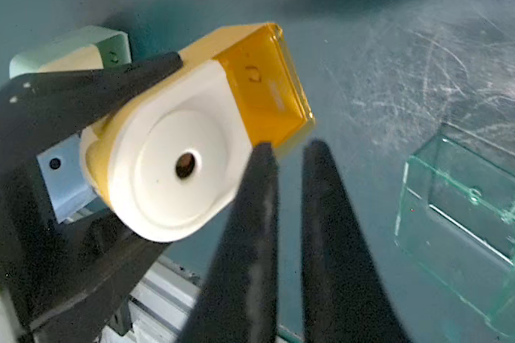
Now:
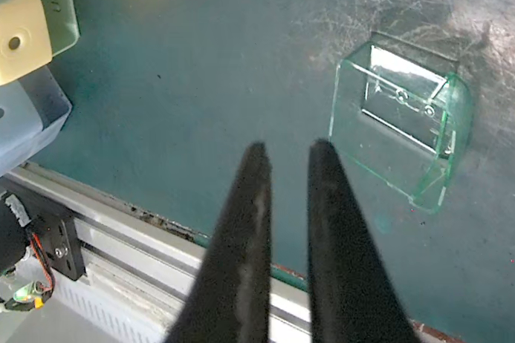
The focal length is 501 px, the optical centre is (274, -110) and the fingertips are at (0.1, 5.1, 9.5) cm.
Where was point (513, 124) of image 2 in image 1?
out of view
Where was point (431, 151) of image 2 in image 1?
[508, 261]
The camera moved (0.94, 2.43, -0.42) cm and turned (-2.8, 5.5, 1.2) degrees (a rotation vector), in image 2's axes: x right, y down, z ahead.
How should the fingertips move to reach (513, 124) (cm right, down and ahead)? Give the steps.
In image 1: out of view, so can't triangulate
Depth ≈ 23.3 cm
Right of the camera ≈ 11.1 cm
Down from the camera ≈ 10.2 cm
Offset = (right, down, depth) - fingertips = (11.1, 10.2, 23.3) - (0.1, 5.1, 9.5) = (11.0, 5.1, 13.8) cm
Between the fingers? no
